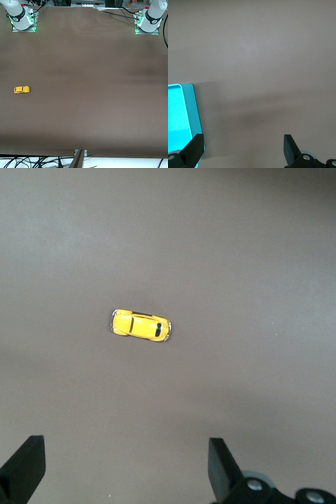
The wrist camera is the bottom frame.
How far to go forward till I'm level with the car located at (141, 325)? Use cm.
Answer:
34.5
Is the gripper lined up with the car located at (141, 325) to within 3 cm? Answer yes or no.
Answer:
No
